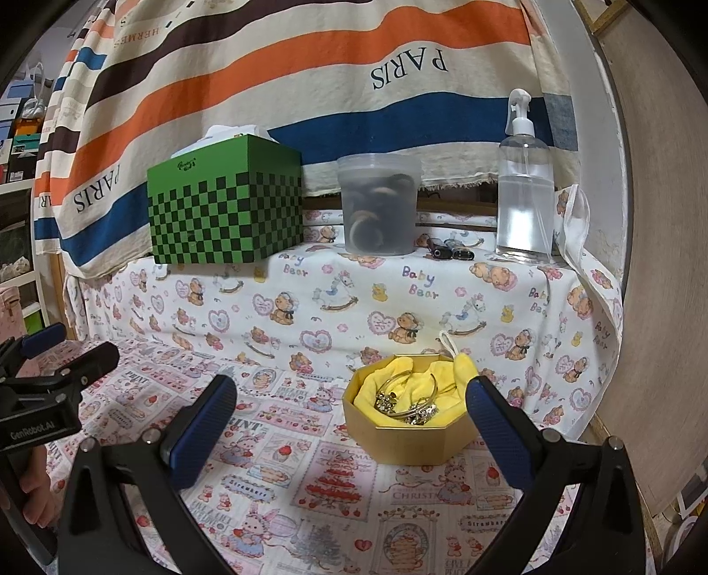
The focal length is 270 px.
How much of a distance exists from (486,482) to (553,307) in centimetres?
17.5

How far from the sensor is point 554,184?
0.24 metres

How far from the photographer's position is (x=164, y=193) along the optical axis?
0.26 m

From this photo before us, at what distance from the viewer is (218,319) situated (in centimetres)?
31.7

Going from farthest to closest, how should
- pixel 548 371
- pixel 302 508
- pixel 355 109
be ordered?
pixel 355 109 → pixel 548 371 → pixel 302 508

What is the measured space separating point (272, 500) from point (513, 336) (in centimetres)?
26.9

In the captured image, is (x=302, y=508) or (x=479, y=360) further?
(x=479, y=360)

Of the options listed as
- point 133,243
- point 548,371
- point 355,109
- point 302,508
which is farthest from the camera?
point 133,243

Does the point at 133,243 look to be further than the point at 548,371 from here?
Yes

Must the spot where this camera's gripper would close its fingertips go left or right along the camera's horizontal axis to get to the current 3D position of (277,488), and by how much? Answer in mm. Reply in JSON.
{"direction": "left", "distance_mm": 57}

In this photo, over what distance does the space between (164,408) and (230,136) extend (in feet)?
1.05

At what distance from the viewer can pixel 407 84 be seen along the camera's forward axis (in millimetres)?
247

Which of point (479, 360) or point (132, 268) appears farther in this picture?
point (132, 268)

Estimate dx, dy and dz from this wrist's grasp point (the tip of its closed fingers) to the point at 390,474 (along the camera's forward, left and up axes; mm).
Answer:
(46, -29, -99)

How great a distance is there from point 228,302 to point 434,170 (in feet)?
0.97

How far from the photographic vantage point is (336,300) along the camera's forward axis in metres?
0.28

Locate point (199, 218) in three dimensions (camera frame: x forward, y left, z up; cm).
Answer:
(25.7, 16.9, 8.8)

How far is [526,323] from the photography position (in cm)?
24.1

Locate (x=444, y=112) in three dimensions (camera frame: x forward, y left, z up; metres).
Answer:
(0.249, -0.109, 0.218)

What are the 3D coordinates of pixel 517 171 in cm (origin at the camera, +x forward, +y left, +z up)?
(23.9, -18.5, 14.2)

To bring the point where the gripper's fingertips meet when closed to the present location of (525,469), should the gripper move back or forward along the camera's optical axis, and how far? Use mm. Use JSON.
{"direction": "back", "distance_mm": 75}

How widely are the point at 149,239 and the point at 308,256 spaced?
29.8 centimetres

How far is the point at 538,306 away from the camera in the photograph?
0.764 ft

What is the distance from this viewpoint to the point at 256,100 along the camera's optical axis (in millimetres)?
298

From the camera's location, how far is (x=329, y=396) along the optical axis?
0.28m

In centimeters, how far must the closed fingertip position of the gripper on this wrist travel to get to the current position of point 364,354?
16.6

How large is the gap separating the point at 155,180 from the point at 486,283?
1.319 feet
